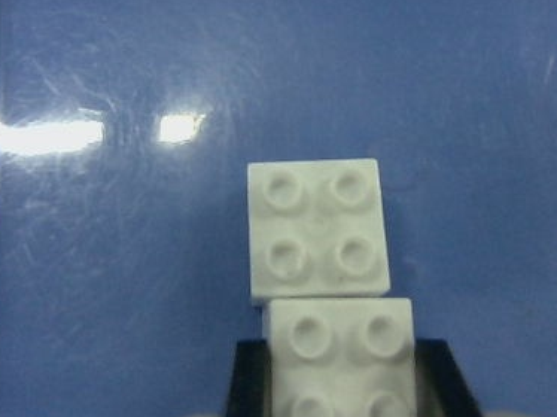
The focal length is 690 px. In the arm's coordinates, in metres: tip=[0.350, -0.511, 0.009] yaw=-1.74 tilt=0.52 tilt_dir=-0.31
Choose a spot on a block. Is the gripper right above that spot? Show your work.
Block: at (314, 212)
Spot straight below the gripper: (341, 383)
Error right in the image ≈ -0.006 m
Error up in the image ≈ 0.036 m
Image right, in the arm's axes = (cos(yaw), sin(yaw)) = (cos(-1.74), sin(-1.74)) = (-0.168, -0.986)
Image up, in the arm's axes = (-sin(yaw), cos(yaw)) = (0.986, -0.168)
Move = error right × image right + error up × image up = -0.006 × (-0.168, -0.986) + 0.036 × (0.986, -0.168) = (0.037, 0.000) m
New position = tip + move = (0.350, -0.511) + (0.037, 0.000) = (0.387, -0.511) m
Length of the move = √(0.037² + 0.000²) = 0.037 m
Lined up (within 0.02 m)? 0.037 ≥ 0.02, so no
